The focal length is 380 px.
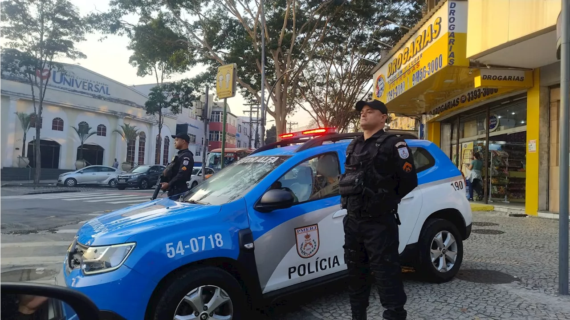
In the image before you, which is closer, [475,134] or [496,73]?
[496,73]

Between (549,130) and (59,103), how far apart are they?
97.7 ft

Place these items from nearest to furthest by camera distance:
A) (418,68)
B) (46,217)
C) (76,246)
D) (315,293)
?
(76,246) < (315,293) < (46,217) < (418,68)

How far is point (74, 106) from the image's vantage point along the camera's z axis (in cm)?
2869

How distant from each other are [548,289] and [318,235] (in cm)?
266

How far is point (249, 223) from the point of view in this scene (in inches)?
118

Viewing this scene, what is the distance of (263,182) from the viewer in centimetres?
328

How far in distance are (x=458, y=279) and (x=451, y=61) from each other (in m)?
6.37

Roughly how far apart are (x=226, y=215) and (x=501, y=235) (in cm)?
611

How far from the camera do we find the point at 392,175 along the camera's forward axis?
2840 mm

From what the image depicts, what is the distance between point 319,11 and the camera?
1730 centimetres

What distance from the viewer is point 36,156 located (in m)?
21.2

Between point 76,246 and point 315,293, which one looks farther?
point 315,293

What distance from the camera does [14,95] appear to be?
4805 mm

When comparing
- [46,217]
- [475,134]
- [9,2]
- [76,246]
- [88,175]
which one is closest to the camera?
[9,2]

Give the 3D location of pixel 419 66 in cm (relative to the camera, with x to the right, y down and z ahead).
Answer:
(392, -274, 1112)

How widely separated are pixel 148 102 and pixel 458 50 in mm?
25531

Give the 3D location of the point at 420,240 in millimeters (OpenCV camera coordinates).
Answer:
(1420, 847, 4004)

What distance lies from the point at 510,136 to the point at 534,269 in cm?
794

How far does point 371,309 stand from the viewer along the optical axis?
3535 mm

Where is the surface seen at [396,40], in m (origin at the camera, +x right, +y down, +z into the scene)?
(5.94, -6.33, 20.22)

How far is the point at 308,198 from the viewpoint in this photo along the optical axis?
11.3 feet

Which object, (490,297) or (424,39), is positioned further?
(424,39)
